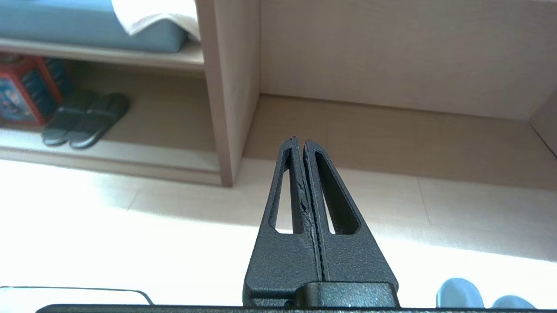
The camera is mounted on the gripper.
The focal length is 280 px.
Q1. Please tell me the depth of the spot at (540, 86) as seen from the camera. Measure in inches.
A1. 41.4 inches

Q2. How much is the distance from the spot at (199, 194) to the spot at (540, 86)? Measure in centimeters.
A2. 131.8 centimeters

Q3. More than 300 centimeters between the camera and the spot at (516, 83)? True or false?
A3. false

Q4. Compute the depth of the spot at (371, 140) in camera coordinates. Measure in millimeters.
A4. 1086 millimeters

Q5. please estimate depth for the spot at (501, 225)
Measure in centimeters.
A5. 82.7 centimeters

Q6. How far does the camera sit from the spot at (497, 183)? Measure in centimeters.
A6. 93.2 centimeters

